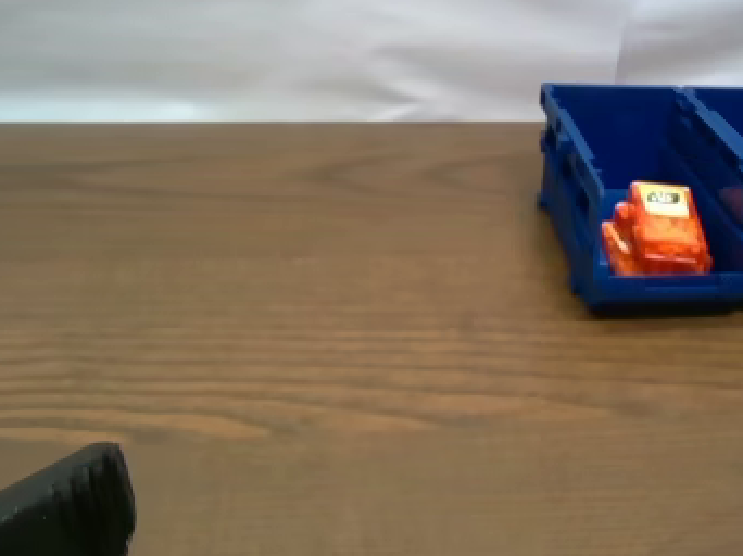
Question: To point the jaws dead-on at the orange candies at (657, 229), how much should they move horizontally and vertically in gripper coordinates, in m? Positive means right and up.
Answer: 0.094, -0.100

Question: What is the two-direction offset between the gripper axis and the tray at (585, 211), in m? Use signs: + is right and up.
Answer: 0.054, -0.092

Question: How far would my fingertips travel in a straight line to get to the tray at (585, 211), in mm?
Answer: 314

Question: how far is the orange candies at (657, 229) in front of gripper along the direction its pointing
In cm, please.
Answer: 29.2

